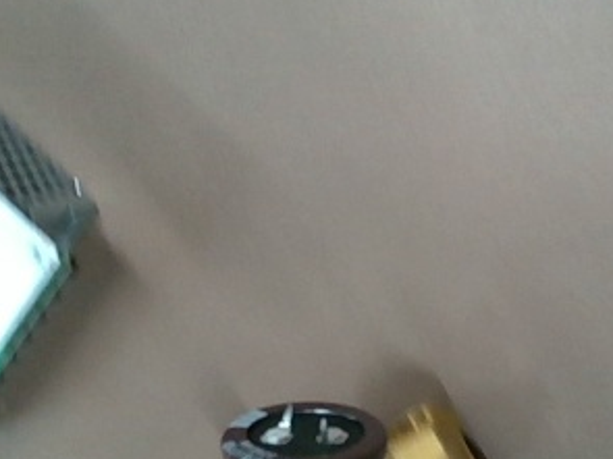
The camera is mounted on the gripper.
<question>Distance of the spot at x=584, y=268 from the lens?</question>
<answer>Roughly 8.8 inches</answer>
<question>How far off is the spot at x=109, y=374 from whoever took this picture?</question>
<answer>Roughly 10.8 inches</answer>
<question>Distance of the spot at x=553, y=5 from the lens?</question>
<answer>Roughly 8.5 inches</answer>
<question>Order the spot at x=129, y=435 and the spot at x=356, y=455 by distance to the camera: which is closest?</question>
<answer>The spot at x=356, y=455</answer>
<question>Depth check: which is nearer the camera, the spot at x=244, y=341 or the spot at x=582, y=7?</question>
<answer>The spot at x=582, y=7</answer>
